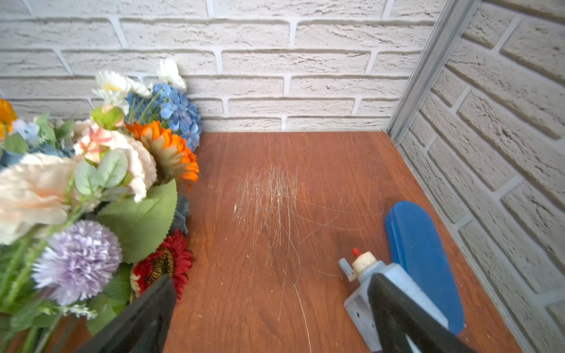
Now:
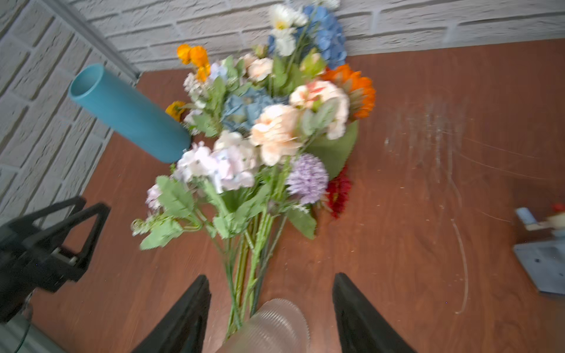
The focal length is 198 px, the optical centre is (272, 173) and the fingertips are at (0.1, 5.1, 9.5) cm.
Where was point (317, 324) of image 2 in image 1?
out of view
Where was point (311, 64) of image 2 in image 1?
[101, 112]
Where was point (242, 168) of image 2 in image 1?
out of view
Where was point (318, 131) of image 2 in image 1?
[108, 190]
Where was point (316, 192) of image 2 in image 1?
[80, 279]
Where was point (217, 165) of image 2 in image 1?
out of view
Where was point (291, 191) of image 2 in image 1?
[40, 283]
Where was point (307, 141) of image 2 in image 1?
[96, 204]
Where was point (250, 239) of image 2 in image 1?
out of view
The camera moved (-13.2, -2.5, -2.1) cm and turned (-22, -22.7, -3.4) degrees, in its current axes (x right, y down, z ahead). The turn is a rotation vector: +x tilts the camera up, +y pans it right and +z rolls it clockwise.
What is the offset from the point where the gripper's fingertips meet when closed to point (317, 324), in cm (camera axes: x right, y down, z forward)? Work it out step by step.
In image 1: out of view, so can't triangulate
Depth by eye ≈ 29.9 cm
Right of the camera ≈ 6.9 cm
Down from the camera ≈ 21.3 cm
From the fingertips = (right, down, depth) - fingertips = (6.9, 21.3, 29.9) - (0.1, 5.1, 9.5) = (6.8, 16.2, 20.4) cm
Would the fingertips close on that exact spot? no
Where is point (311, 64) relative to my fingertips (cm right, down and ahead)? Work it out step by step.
In image 1: (101, 112)
Lens distortion: small
With the camera's turn undone = (101, 112) rotated by (22, 22.7, 3.4) degrees = (194, 31)
Parallax in x = 194 - 311 = -117 px
Pixels from centre = 194 - 272 = -78 px
Depth = (focal length × move right - pixels from centre × move ahead) / parallax = (198 × (-13.2) - (-78) × (-2.1)) / (-117) = (-2613.6 - 163.8) / (-117) = -2777.4 / (-117) = 23.7 cm
Right of the camera ≈ 4.6 cm
Down from the camera ≈ -12.2 cm
From the fingertips = (right, down, depth) - fingertips = (4.6, -12.2, 23.7) - (0.1, 5.1, 9.5) = (4.5, -17.3, 14.2) cm
Would the fingertips close on that exact spot? no
